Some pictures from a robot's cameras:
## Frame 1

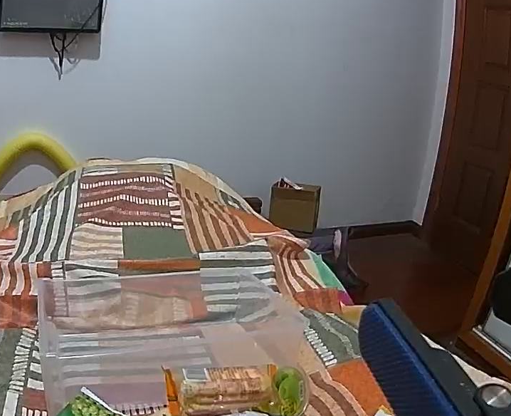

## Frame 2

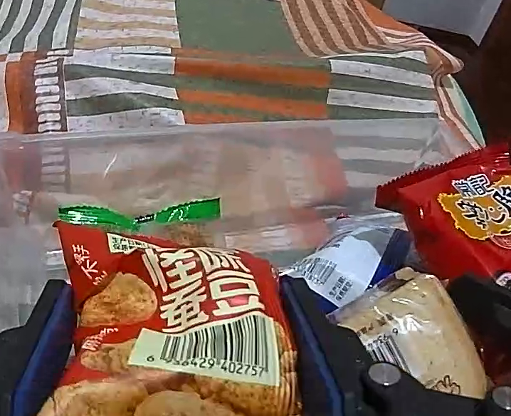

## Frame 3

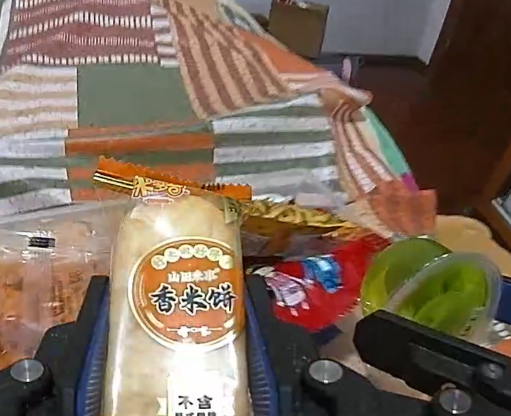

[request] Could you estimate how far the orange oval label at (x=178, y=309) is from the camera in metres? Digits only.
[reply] 0.1
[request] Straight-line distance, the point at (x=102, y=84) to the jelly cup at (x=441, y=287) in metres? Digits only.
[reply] 0.4
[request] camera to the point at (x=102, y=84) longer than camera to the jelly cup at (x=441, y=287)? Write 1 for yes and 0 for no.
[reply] 1
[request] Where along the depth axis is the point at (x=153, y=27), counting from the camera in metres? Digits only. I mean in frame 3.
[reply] 0.5
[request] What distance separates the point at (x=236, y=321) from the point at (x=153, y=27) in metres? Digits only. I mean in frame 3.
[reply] 0.5
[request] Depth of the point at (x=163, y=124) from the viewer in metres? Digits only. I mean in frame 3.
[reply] 0.4
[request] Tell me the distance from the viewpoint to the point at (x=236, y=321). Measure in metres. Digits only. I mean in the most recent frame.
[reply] 0.1
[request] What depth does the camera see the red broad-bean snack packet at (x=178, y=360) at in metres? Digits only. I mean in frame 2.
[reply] 0.1
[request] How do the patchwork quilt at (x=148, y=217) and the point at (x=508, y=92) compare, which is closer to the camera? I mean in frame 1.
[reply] patchwork quilt at (x=148, y=217)
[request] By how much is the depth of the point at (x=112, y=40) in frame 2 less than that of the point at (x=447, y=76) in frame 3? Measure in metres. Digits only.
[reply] 1.8
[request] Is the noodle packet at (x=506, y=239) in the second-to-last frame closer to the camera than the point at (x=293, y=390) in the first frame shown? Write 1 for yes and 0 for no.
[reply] 1
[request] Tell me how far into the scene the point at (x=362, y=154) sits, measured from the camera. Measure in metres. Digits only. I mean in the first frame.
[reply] 2.3
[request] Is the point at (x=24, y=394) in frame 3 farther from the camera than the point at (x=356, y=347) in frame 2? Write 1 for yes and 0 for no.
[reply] 0
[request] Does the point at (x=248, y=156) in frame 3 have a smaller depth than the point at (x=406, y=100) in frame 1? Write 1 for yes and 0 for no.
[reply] 1
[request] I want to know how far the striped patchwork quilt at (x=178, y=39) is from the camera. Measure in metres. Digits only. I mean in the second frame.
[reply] 0.3
